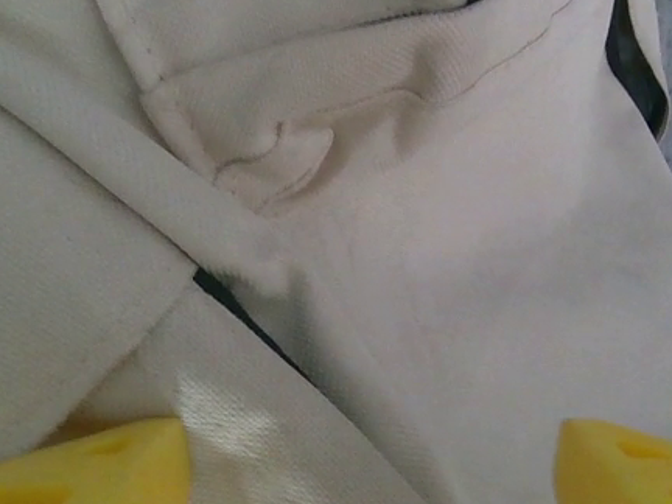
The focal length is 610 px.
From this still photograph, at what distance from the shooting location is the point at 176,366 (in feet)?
0.312

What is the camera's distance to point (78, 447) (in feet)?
0.266

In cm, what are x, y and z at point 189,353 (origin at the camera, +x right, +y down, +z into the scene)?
(-2.2, 1.6, 9.5)

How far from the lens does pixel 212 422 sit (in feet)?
0.311

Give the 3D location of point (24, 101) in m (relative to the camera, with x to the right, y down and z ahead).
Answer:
(-0.044, -0.021, 0.086)

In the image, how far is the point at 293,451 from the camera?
0.316 feet

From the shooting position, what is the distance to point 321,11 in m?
0.122

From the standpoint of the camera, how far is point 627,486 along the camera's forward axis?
69 mm

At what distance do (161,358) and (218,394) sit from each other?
0.034 feet

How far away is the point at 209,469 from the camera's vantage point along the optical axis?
96mm

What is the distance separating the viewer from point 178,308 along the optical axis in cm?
9.7

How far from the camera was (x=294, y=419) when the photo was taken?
0.097m

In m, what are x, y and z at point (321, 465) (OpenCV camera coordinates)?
(-0.002, 0.033, 0.097)

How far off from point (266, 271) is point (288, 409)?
0.024 metres
